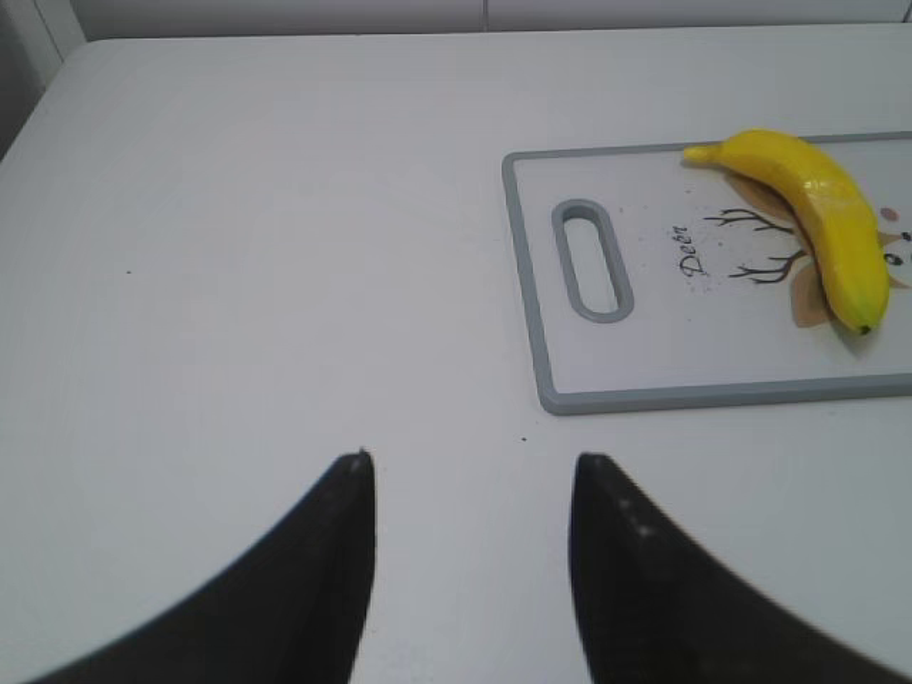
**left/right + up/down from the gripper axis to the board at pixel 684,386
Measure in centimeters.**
12.3 to the right / 10.1 down

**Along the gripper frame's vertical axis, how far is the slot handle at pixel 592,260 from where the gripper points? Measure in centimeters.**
5.2 down

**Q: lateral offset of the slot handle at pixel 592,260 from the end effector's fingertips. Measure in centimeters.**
8.3 to the right

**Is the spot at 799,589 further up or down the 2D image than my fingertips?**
down

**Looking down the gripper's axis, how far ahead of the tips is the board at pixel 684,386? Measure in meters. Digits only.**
0.258

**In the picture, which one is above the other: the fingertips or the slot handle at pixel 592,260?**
the slot handle at pixel 592,260

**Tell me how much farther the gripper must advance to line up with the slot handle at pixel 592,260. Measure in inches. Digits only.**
13.7

